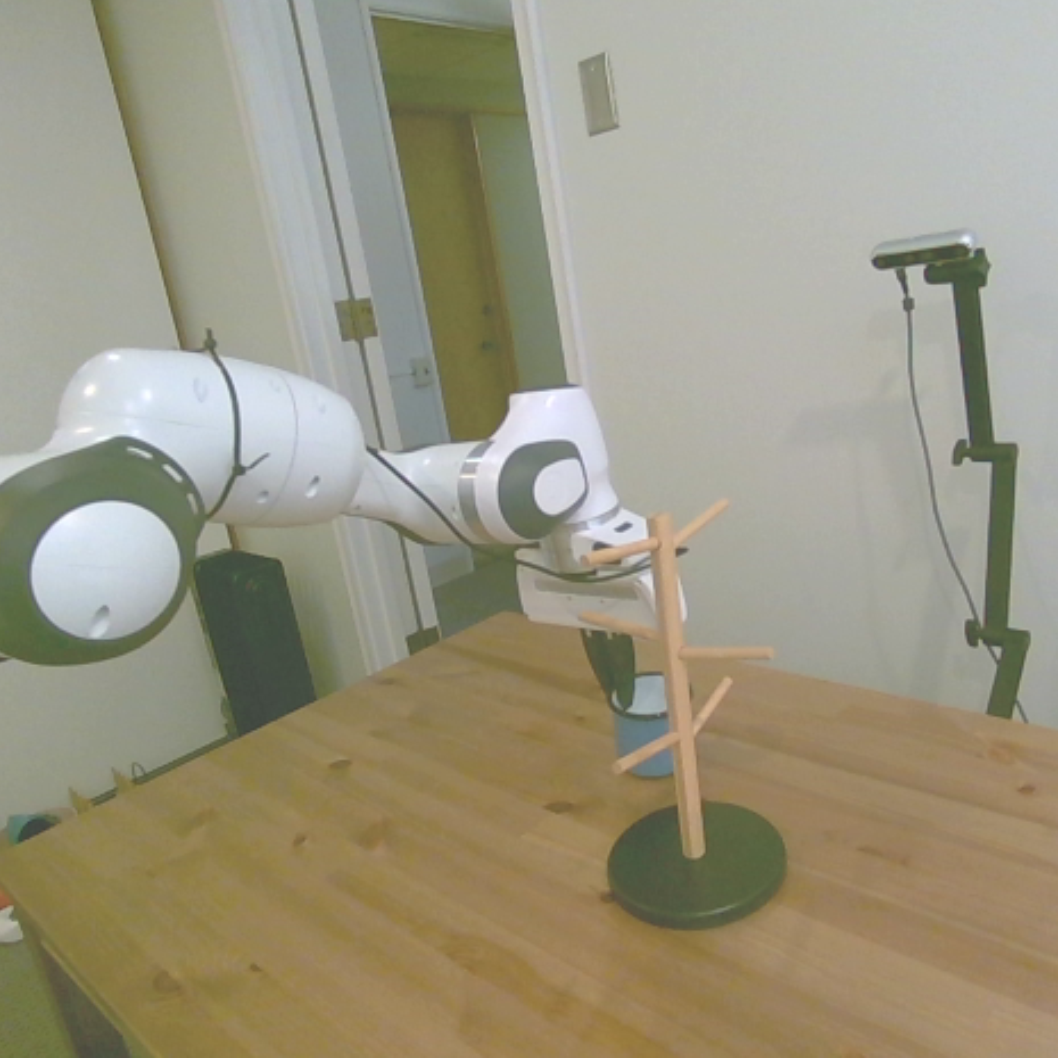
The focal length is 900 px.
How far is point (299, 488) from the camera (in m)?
0.583
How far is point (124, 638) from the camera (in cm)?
44.6
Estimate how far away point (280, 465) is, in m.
0.567
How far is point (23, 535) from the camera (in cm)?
40.9
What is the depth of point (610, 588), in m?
0.886
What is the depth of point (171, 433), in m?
0.514
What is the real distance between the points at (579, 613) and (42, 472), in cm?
55.5
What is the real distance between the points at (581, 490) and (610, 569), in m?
0.089
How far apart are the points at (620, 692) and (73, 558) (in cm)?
59.9
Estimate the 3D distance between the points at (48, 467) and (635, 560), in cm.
49.6
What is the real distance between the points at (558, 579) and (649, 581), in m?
0.127
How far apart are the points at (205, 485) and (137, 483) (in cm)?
8.4
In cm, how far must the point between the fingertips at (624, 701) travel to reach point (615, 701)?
1.3
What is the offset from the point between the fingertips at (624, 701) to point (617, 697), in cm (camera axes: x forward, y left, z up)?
-1.3, 0.7, 0.8
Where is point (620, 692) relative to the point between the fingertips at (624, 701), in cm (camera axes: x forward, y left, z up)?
-1.8, 0.4, 1.3
